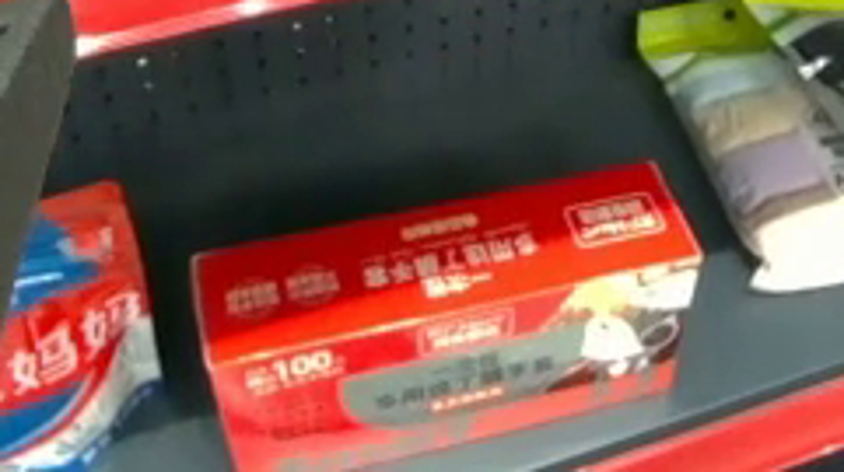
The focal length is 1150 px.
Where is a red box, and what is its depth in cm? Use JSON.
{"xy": [443, 319], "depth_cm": 51.9}
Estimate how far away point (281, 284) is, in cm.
52.7
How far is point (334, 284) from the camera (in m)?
0.527
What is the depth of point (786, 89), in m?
0.721
